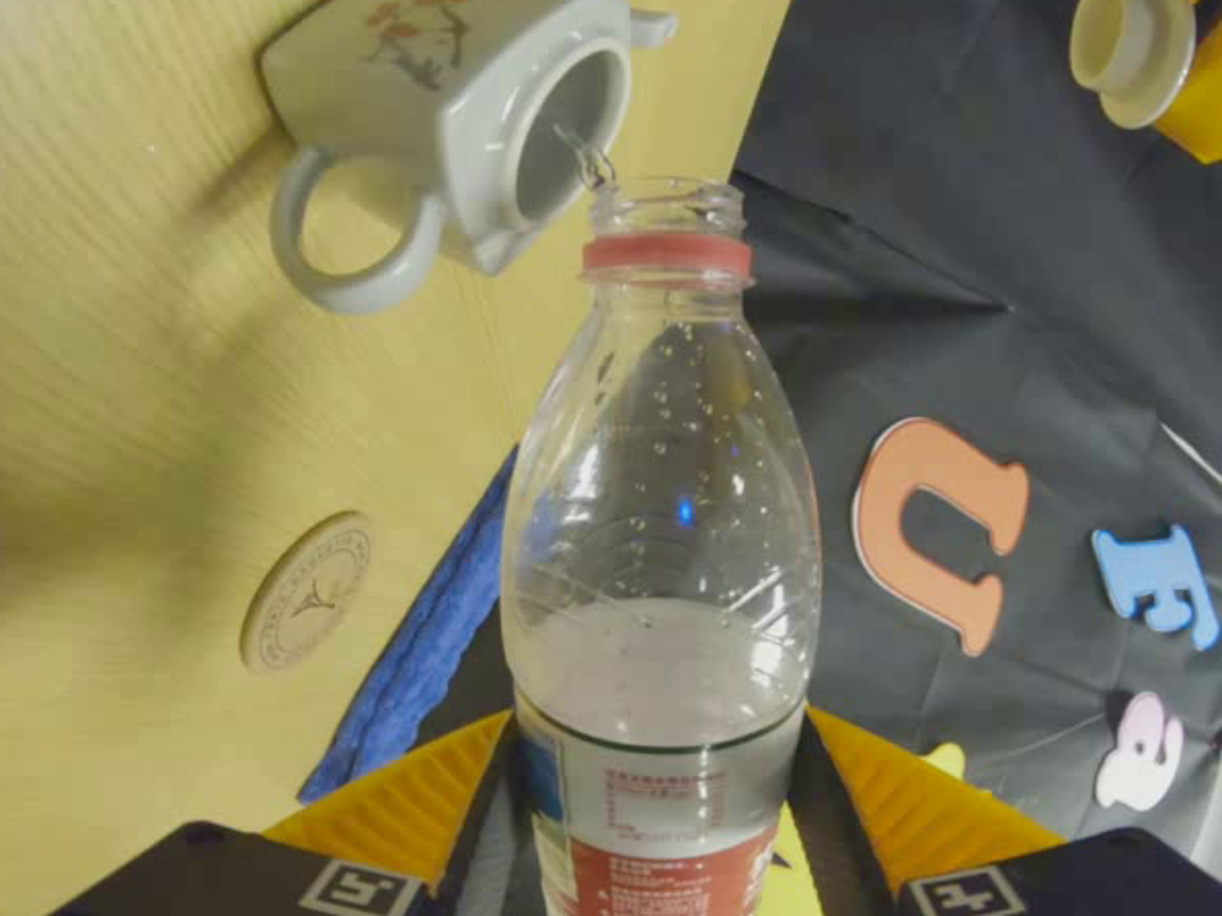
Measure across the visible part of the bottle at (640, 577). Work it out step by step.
Physical span ≈ 5.4 cm
Edges: (502, 577), (820, 577)
Span in the image = 820 − 502 = 318 px
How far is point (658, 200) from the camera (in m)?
0.11
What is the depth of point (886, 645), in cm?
75.0
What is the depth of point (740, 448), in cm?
10.6
